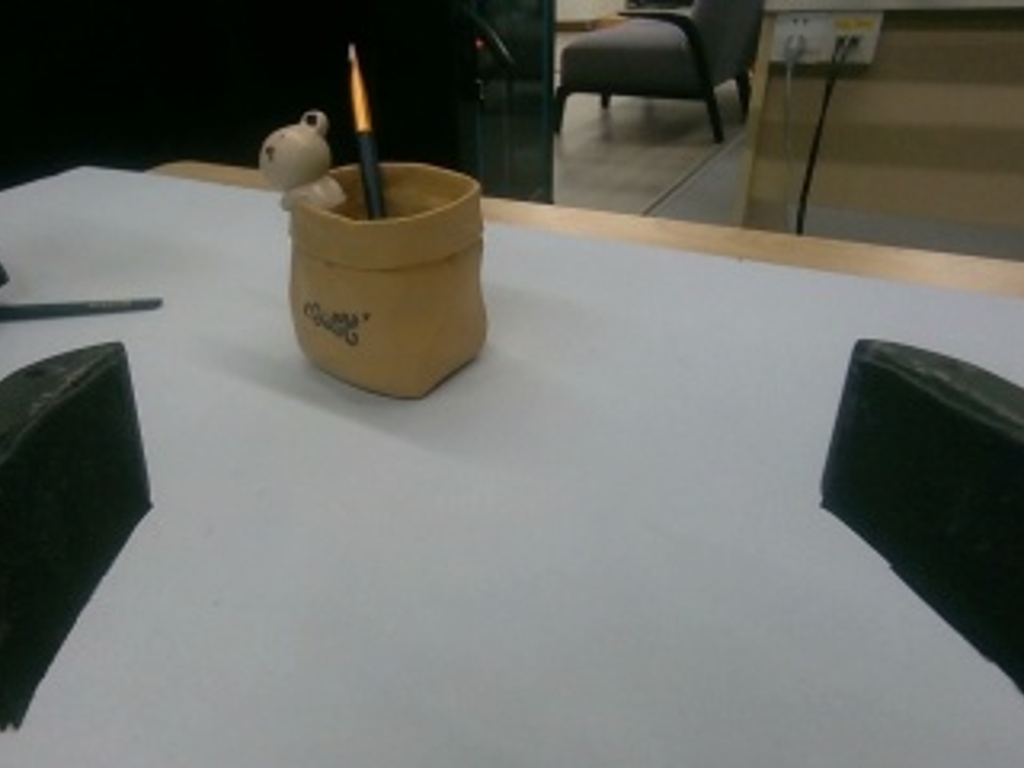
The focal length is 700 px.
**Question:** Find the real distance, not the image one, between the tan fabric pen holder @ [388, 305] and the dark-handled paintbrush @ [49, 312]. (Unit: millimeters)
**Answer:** approx 226 millimetres

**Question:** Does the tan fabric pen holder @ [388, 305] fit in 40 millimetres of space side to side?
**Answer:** No.

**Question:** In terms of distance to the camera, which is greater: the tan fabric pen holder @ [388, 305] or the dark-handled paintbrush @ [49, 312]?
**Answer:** The farther one is the dark-handled paintbrush.

